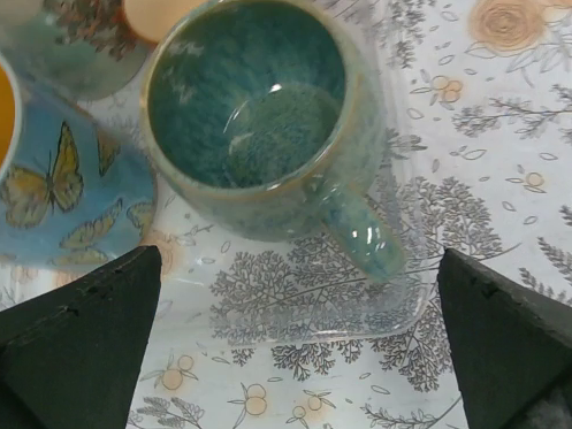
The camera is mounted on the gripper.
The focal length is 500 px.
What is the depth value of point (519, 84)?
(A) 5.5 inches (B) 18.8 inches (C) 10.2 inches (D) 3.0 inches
(C)
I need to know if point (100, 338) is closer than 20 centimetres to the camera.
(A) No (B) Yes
(B)
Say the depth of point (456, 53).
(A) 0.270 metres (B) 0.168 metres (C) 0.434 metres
(A)
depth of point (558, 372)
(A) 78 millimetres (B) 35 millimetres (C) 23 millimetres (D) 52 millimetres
(A)
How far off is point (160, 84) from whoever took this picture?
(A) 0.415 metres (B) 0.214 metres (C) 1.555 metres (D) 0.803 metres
(B)
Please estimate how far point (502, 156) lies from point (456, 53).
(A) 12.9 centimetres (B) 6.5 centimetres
(B)
